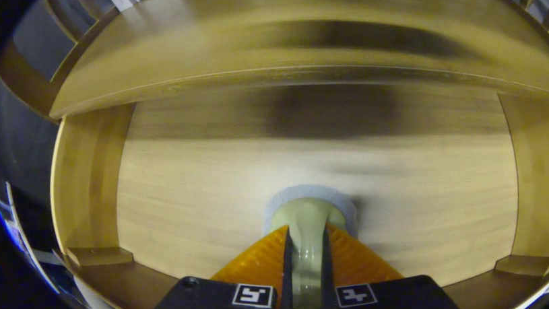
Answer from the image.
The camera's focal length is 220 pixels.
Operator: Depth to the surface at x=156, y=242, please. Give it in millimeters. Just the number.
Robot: 199
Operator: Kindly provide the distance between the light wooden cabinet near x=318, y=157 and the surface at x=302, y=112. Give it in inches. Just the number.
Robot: 2.3
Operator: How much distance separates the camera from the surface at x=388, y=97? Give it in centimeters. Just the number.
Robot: 20.4
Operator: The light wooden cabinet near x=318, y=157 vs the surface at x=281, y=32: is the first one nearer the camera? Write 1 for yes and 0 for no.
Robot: 0
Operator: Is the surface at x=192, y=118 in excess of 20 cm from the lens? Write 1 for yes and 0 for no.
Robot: 1
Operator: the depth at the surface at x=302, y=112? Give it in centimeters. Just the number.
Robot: 21.6
